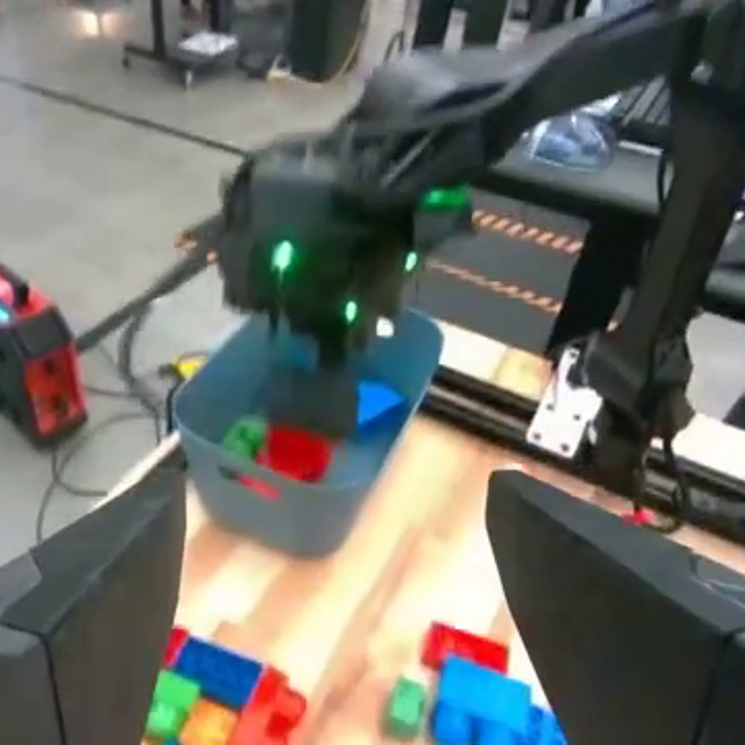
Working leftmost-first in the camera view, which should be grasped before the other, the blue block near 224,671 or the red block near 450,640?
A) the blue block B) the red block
A
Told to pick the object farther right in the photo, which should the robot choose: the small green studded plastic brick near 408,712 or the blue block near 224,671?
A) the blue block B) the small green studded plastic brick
B
